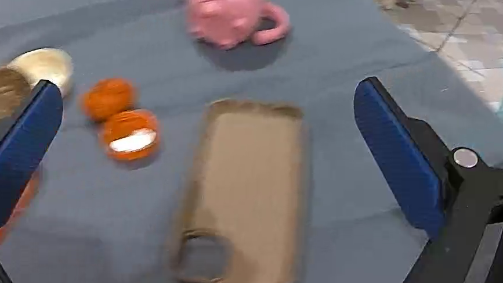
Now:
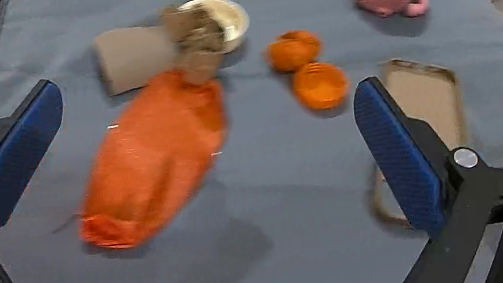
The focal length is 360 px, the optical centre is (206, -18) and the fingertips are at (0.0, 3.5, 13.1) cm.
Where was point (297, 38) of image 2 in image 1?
[105, 88]
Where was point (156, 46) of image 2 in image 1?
out of view
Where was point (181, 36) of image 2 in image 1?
out of view
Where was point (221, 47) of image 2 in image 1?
[18, 104]
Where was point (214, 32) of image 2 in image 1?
[15, 89]
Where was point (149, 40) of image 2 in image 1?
out of view
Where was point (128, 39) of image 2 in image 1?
out of view
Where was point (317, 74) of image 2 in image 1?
[128, 123]
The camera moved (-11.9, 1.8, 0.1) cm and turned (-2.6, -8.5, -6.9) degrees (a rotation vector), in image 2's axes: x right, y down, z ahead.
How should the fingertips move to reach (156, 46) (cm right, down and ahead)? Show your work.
In image 1: out of view, so can't triangulate
Depth by eye ~ 26.9 cm
Right of the camera = (x - centre x) * depth / focal length = (156 - 206) * 26.9 / 360 = -3.7 cm
Down from the camera = (y - centre y) * depth / focal length = (46 - (-18)) * 26.9 / 360 = 4.8 cm
Offset = (right, down, depth) - fingertips = (-3.7, 4.8, 26.9) - (0.0, 3.5, 13.1) = (-3.7, 1.3, 13.8) cm
Would closing now pinch that exact spot? no
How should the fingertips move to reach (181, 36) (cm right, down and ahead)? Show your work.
In image 1: out of view, so can't triangulate
Depth by eye ~ 25.8 cm
Right of the camera = (x - centre x) * depth / focal length = (181 - 206) * 25.8 / 360 = -1.8 cm
Down from the camera = (y - centre y) * depth / focal length = (36 - (-18)) * 25.8 / 360 = 3.9 cm
Offset = (right, down, depth) - fingertips = (-1.8, 3.9, 25.8) - (0.0, 3.5, 13.1) = (-1.8, 0.4, 12.7) cm
Would closing now pinch that exact spot? no
